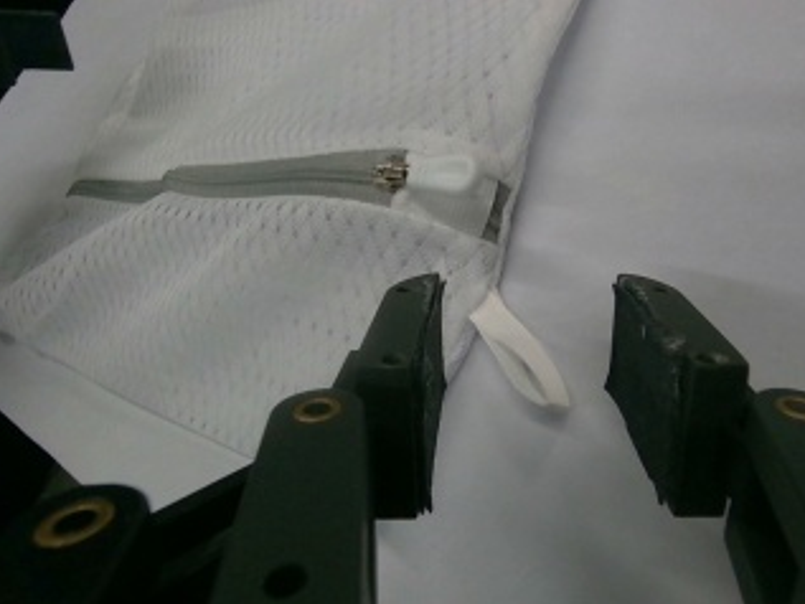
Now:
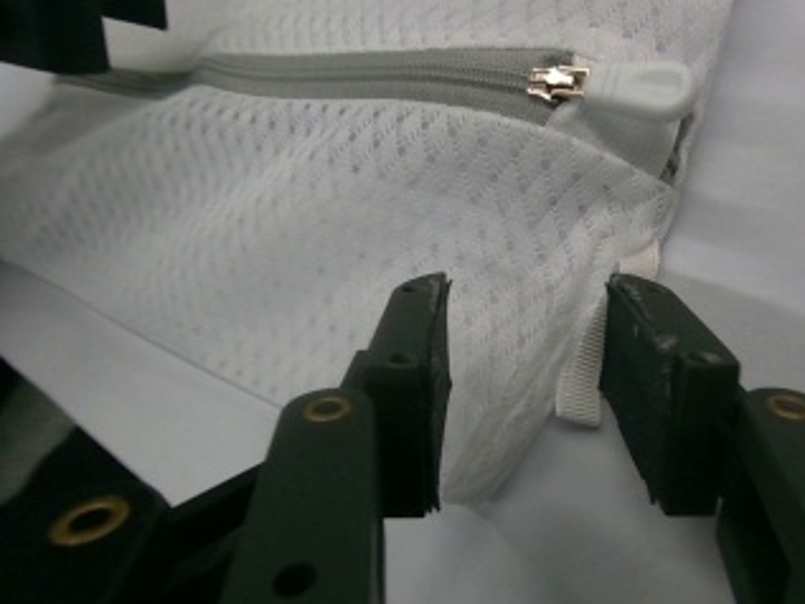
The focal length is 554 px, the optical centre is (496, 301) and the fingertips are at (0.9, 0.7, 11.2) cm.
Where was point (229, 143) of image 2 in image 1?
[183, 236]
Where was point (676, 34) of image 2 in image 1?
[487, 128]
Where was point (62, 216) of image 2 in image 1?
[62, 304]
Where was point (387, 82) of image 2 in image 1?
[286, 182]
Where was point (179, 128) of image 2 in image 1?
[147, 226]
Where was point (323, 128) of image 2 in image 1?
[246, 220]
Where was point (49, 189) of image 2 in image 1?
[53, 282]
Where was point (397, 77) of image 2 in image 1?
[291, 178]
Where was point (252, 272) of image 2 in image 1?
[199, 336]
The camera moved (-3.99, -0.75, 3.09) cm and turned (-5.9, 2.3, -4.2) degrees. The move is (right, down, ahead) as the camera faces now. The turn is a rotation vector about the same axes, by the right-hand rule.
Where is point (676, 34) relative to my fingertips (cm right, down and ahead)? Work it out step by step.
Same point in image 1: (487, 128)
Lens distortion: small
Corrected for the turn = (487, 128) rotated by (5.9, -2.3, 4.2) degrees = (479, 62)
Parallax in x = 479 - 676 = -197 px
Pixels from centre = 479 - 496 = -17 px
Depth = (focal length · move right - pixels from centre · move ahead) / parallax = (554 · (-3.99) - (-17) · 3.09) / (-197) = (-2210.46 - (-52.53)) / (-197) = -2157.93 / (-197) = 11.0 cm
Right of the camera = (x - centre x) · depth / focal length = (676 - 496) · 11.0 / 554 = 3.6 cm
Down from the camera = (y - centre y) · depth / focal length = (34 - 301) · 11.0 / 554 = -5.3 cm
Offset = (right, down, depth) - fingertips = (3.6, -5.3, 11.0) - (0.9, 0.7, 11.2) = (2.7, -6.0, -0.2) cm
Would closing now pinch that exact spot? no
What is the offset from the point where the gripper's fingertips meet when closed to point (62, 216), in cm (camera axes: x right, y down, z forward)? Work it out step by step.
Same point in image 1: (62, 304)
Lens distortion: small
Corrected for the turn = (62, 304) rotated by (5.9, -2.3, 4.2) degrees = (24, 212)
Parallax in x = 24 - 62 = -38 px
Pixels from centre = 24 - 496 = -472 px
Depth = (focal length · move right - pixels from centre · move ahead) / parallax = (554 · (-3.99) - (-472) · 3.09) / (-38) = (-2210.46 - (-1458.48)) / (-38) = -751.98 / (-38) = 19.8 cm
Right of the camera ≈ -15.7 cm
Down from the camera ≈ -3.0 cm
Offset = (right, down, depth) - fingertips = (-15.7, -3.0, 19.8) - (0.9, 0.7, 11.2) = (-16.6, -3.7, 8.6) cm
Would closing now pinch that exact spot? no
